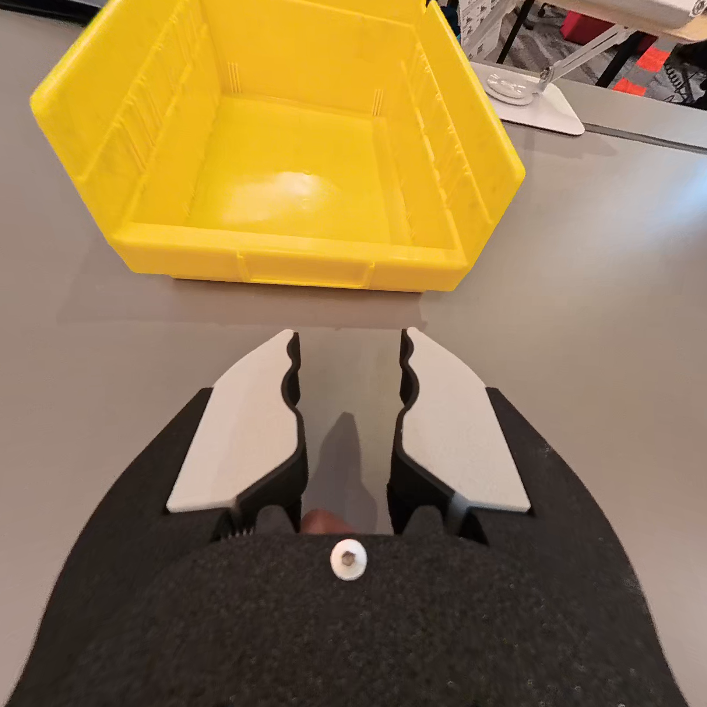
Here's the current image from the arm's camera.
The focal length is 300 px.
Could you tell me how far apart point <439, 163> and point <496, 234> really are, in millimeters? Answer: Best guess: 103 mm.
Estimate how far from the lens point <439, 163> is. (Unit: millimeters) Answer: Approximately 222 mm.
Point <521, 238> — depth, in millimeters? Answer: 292 mm from the camera.
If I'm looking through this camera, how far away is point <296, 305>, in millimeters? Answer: Close to 212 mm.
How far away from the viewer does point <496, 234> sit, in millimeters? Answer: Its depth is about 289 mm.
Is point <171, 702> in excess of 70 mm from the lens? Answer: No
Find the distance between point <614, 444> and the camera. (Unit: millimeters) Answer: 203 mm from the camera.
